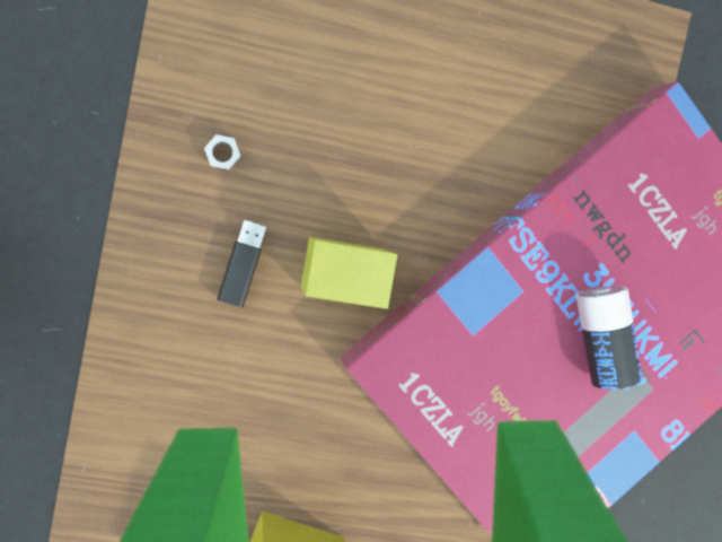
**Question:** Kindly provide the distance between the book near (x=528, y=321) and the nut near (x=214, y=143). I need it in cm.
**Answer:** 19.1cm

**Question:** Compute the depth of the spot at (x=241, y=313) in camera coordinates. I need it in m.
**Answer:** 0.389m

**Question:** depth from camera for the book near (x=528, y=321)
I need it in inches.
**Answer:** 15.2in

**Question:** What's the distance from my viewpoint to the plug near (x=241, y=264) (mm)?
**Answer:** 377mm

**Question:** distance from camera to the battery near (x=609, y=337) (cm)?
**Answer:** 36.7cm

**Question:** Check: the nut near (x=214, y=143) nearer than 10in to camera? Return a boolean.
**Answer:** false

